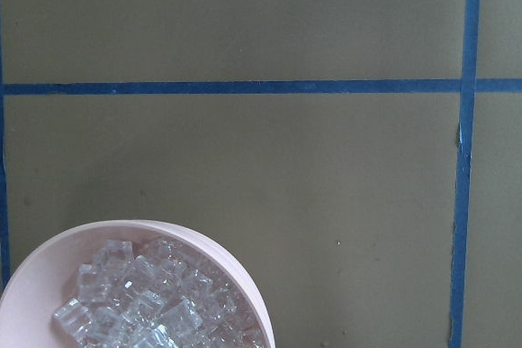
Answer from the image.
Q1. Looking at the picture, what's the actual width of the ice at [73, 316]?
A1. 2.8 cm.

